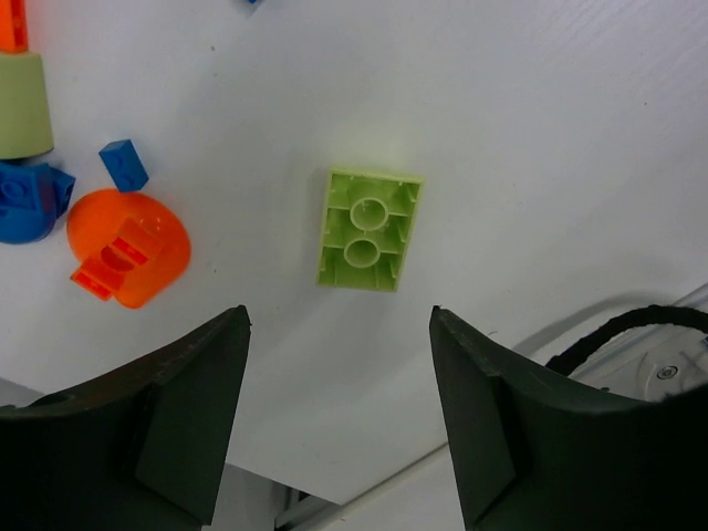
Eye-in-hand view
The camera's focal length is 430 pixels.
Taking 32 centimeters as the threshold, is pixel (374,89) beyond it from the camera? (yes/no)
no

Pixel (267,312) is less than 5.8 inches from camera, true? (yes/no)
no

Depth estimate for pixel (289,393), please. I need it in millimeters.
That's 235 millimeters.

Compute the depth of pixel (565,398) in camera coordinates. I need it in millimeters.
About 72 millimeters from the camera.

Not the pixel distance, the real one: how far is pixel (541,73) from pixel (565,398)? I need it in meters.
I get 0.114 meters.

